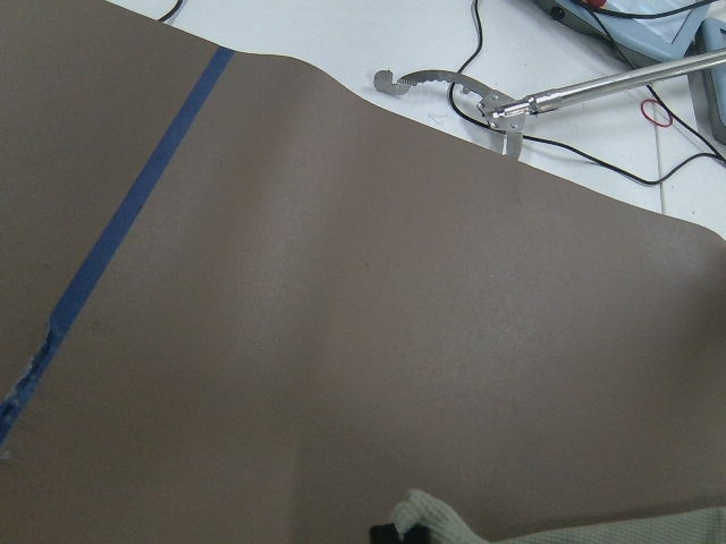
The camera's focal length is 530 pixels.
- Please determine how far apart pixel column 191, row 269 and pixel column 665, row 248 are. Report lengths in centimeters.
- 29.6 cm
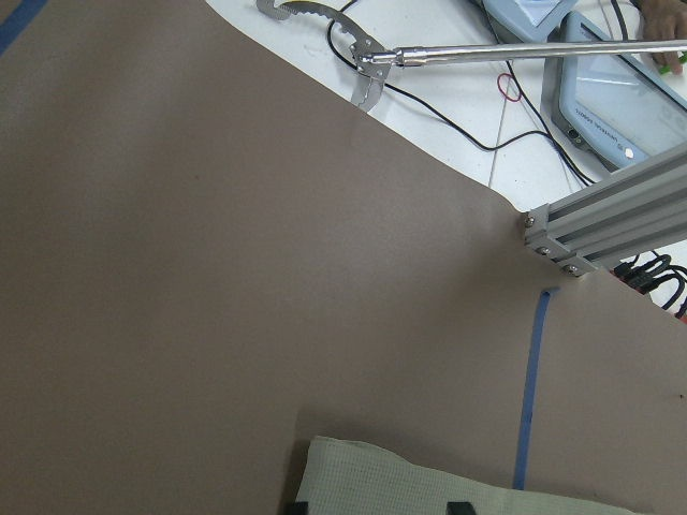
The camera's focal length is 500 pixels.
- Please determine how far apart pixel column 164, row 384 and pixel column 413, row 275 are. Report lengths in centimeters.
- 17.7 cm
